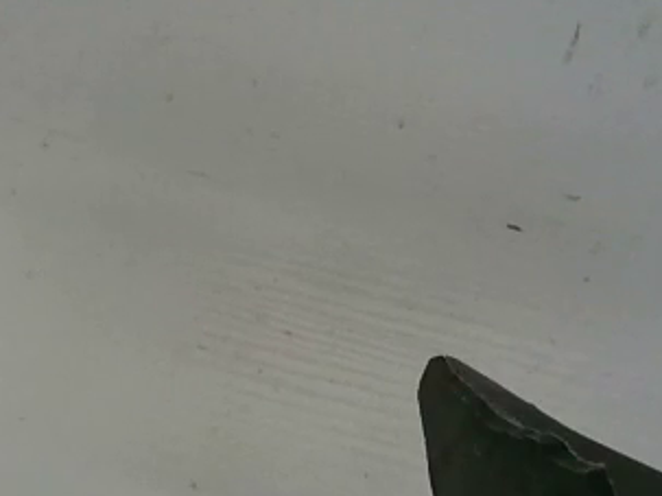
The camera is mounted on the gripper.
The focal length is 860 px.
Range to the spot at (374, 490)? I need it in millimetres.
266 millimeters
how far away is the spot at (285, 64) from the camera in this shot
I need it in millimetres.
302 millimeters
What's the depth of the spot at (416, 3) in this frame? I need it in millimetres.
306 millimeters
The spot at (575, 99) is how far from the camera? I need it in millimetres.
296 millimeters
